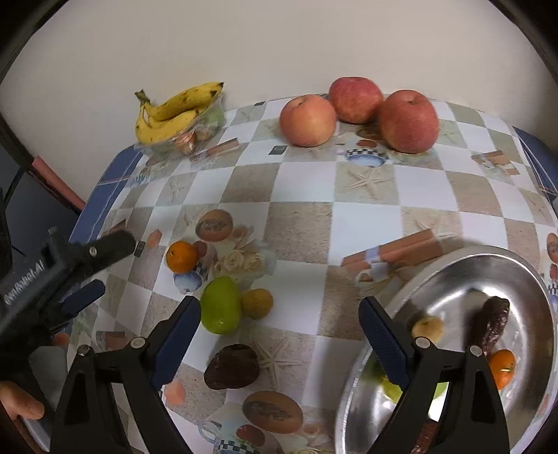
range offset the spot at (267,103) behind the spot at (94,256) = 26.3 cm.
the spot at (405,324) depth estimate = 13.5 cm.
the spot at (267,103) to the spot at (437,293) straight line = 40.8 cm.
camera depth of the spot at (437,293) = 13.5 cm.
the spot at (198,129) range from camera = 30.5 cm.
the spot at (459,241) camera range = 14.6 cm.
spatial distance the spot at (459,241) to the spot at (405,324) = 9.5 cm.
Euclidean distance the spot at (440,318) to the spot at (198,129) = 40.6 cm.
